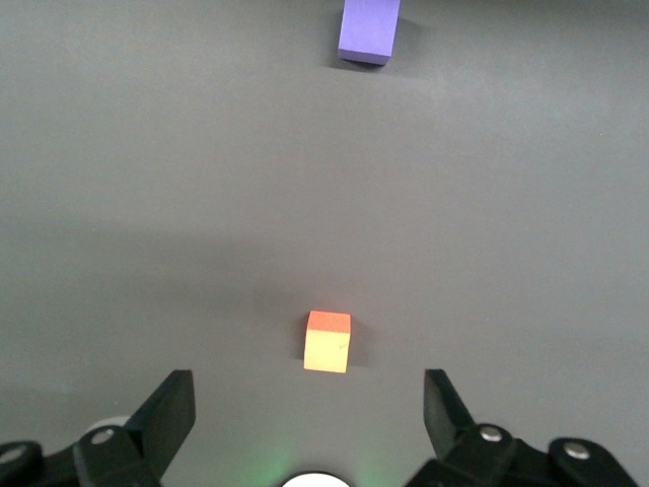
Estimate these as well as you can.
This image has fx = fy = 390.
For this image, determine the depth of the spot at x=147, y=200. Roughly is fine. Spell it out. Five hundred fifty-six millimetres
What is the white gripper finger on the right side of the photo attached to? The gripper finger on the right is black, not white.
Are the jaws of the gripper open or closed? Open
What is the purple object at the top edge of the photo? A rectangular block
